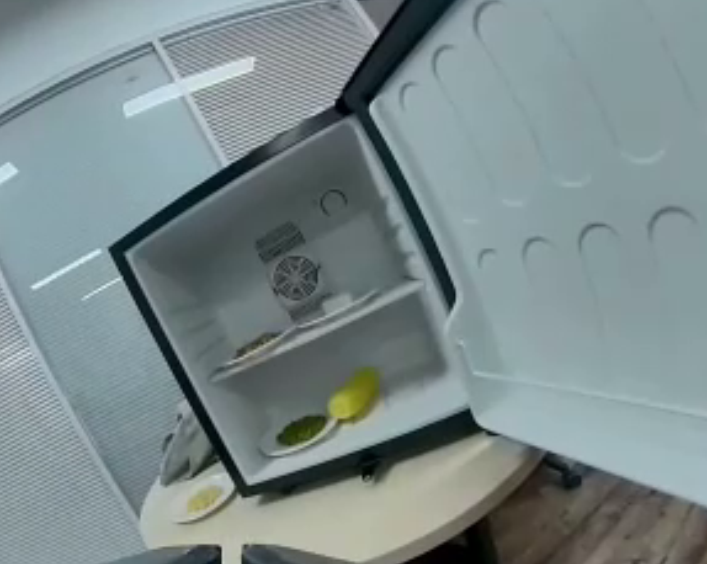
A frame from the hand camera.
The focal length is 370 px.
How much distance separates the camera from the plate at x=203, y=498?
593 millimetres
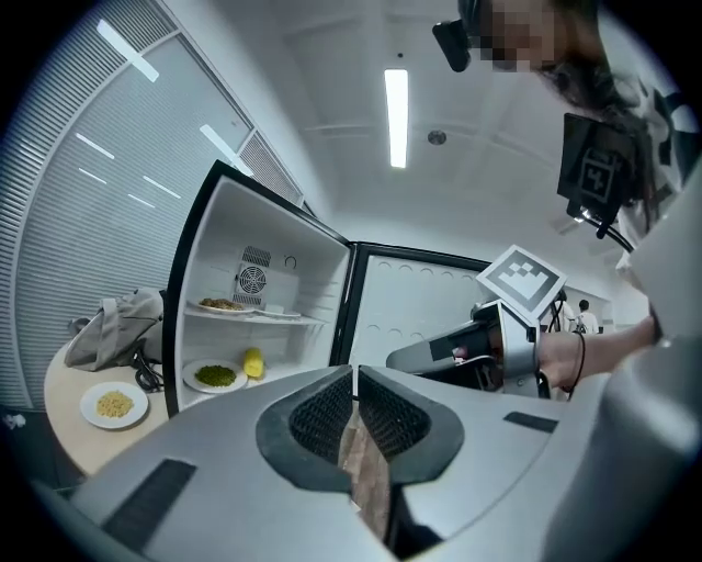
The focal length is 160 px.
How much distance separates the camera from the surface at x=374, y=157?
2280 millimetres
